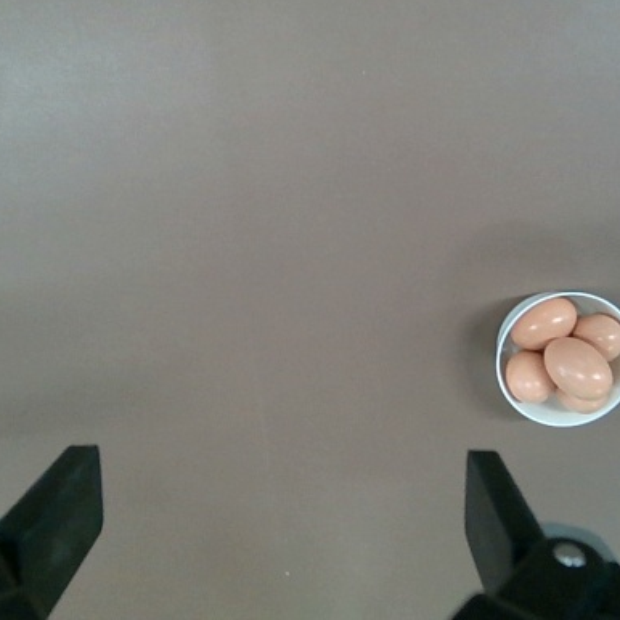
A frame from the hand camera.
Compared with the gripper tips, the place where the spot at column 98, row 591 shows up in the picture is lower.
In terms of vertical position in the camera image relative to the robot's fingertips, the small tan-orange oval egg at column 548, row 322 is further up.
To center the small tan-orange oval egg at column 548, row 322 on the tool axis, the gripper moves 8 inches to the right and 2 inches down.
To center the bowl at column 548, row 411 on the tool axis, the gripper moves 8 inches to the right and 5 inches down.
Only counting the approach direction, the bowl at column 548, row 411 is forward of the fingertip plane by 14 inches.
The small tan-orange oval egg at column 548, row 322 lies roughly 16 inches from the fingertips.
